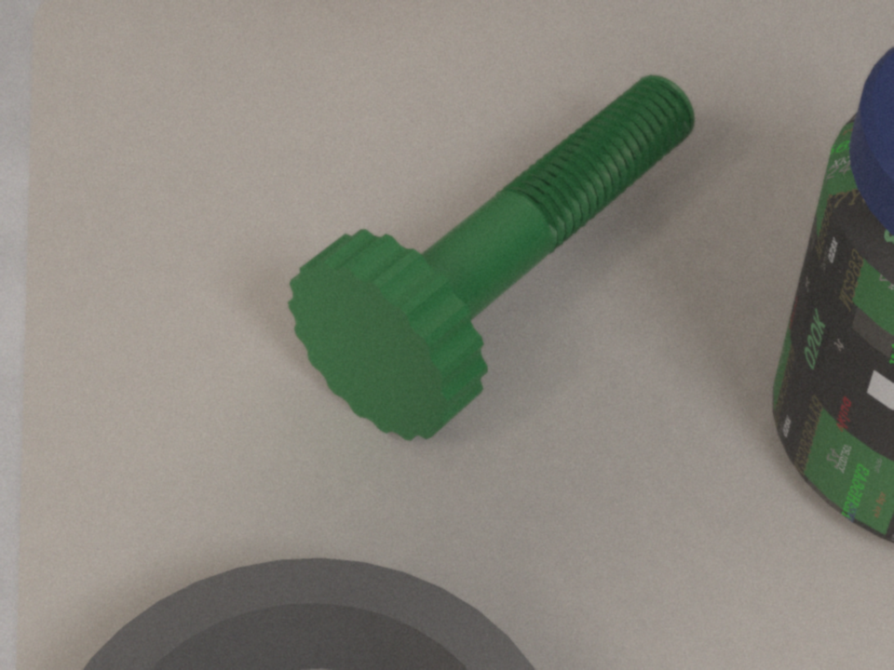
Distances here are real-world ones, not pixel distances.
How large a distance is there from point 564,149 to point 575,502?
3.50 inches

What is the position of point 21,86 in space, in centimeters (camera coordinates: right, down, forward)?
(-11.9, -7.0, 48.8)

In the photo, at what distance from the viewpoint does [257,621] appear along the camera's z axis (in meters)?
0.345

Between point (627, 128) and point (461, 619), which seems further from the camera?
point (627, 128)

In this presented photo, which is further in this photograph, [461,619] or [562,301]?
[562,301]

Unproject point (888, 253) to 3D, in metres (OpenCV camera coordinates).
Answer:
(0.085, -0.016, 0.338)

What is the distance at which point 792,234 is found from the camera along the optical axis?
0.454 meters

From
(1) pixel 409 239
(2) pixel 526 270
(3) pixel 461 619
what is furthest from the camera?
(1) pixel 409 239

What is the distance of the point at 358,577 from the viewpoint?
348 mm

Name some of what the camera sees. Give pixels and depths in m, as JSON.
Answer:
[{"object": "bolt", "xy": [415, 309], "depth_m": 0.371}]

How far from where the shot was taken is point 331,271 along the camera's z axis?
0.379 meters

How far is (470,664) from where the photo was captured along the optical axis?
1.100 feet

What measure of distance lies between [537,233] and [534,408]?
4.1 centimetres

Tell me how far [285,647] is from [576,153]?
144 mm

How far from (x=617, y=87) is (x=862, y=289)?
0.537 feet

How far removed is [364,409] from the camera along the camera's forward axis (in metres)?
0.404

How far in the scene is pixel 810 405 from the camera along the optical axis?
378 mm

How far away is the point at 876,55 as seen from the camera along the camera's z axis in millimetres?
506
